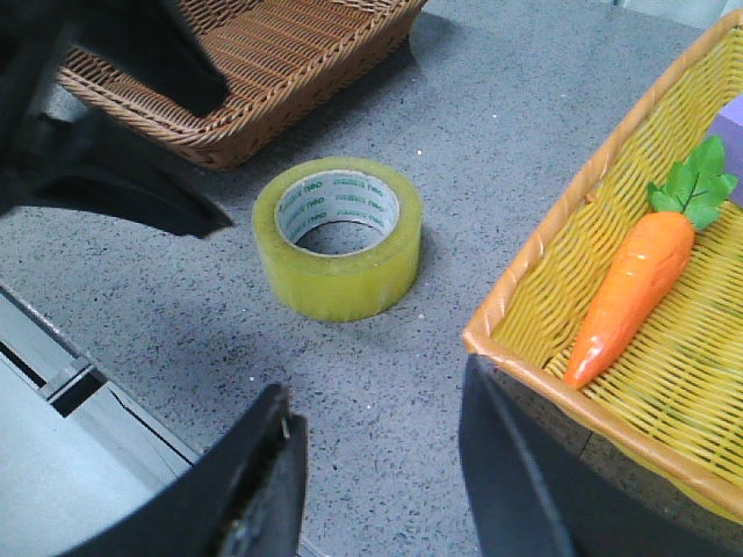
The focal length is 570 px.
sensor-to-yellow basket at <666, 403> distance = 0.320m
TCP lateral offset to the orange carrot at <654, 254> = right by 0.167m
the orange carrot at <654, 254> along-axis offset from the fingertips = 0.228m
end effector lateral offset to the tape at <346, 287> = left by 0.018m
L/R of the yellow basket at <666, 403> w.r.t. gripper = right
the tape at <346, 287> distance along gripper axis = 0.221m
